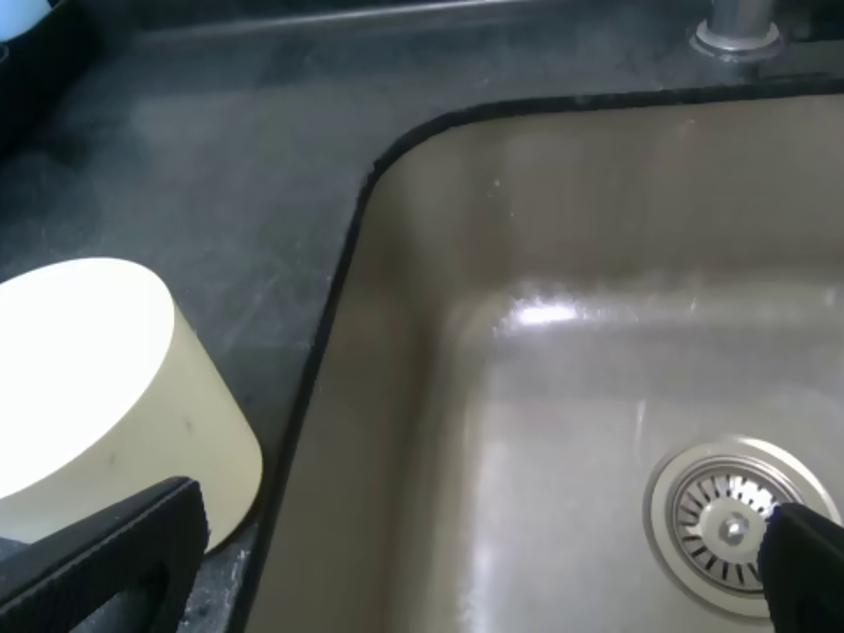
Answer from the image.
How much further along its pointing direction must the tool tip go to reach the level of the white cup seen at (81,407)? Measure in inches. roughly 1.5 inches
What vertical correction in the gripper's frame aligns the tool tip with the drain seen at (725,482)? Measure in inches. 8.0 inches down
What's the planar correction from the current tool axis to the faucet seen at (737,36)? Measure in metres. 0.154 metres to the right; 0.061 metres up
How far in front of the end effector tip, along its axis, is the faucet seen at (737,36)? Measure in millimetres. roughly 333 millimetres
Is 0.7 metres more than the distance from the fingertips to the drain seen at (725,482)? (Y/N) Y
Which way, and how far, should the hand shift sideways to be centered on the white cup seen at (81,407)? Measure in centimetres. 9.8 centimetres to the left
